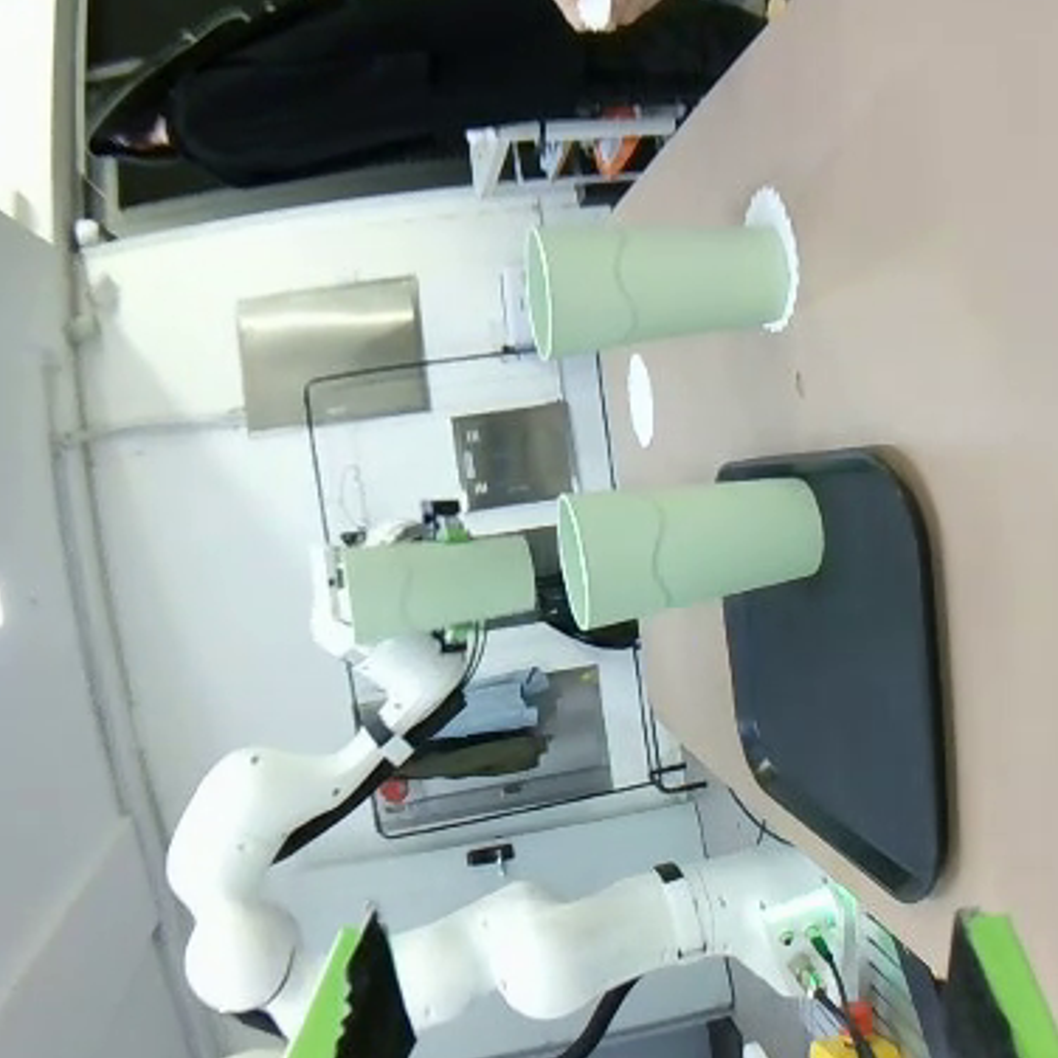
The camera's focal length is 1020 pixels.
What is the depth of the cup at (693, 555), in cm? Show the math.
Actual span ≈ 7.1 cm
Edges: (680, 487), (702, 600)
Span in pixels = √((702 − 680)² + (600 − 487)²) = 115 px
Depth = focal length × actual span / span in pixels = 1020 × 7.1 / 115 = 63.0 cm
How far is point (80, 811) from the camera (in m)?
3.424
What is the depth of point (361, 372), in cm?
408.1
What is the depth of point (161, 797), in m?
4.093
